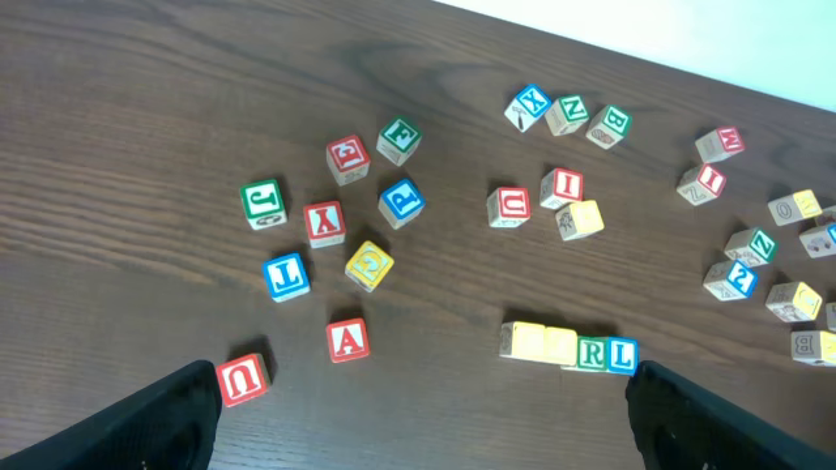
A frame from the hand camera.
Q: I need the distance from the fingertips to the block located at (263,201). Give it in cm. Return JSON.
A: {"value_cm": 29.1}
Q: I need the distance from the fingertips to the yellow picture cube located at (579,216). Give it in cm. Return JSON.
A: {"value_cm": 35.1}
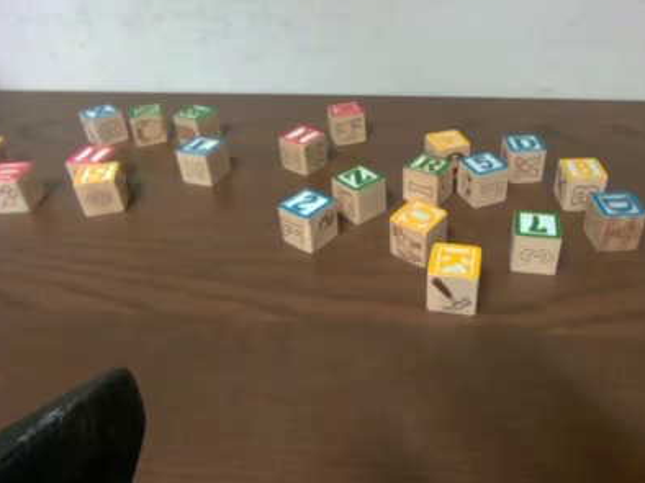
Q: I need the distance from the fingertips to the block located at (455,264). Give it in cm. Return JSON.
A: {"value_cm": 22.5}
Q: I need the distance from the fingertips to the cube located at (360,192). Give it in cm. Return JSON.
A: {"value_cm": 29.8}
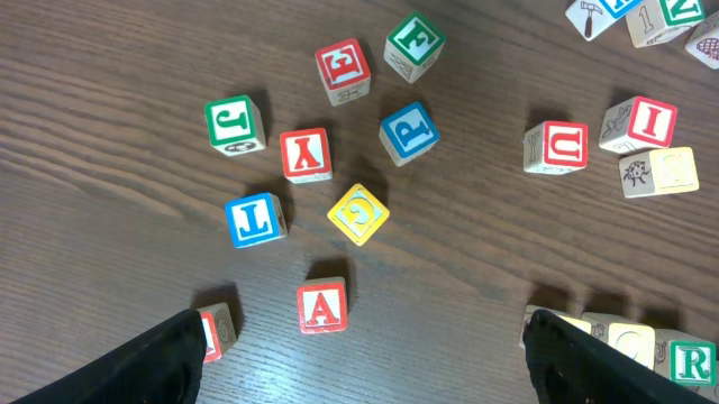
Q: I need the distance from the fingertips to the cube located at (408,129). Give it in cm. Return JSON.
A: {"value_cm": 16.9}
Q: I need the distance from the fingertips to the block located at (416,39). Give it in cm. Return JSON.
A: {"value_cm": 21.0}
